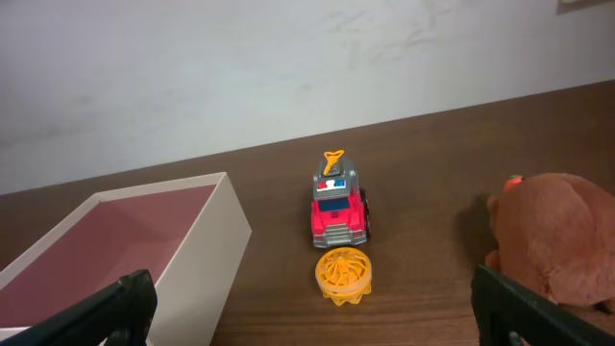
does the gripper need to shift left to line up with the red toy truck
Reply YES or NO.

NO.

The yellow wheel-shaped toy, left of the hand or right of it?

Relative to the end effector, the yellow wheel-shaped toy falls on the right.

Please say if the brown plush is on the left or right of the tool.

Relative to my fingers, the brown plush is on my right.

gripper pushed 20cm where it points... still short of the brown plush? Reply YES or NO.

NO.

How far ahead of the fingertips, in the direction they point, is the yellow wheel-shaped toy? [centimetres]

The forward offset of the yellow wheel-shaped toy from the gripper's fingertips along the approach axis is 14.5cm.

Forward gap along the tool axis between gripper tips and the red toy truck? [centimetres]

The forward offset of the red toy truck from the gripper's fingertips along the approach axis is 20.8cm.

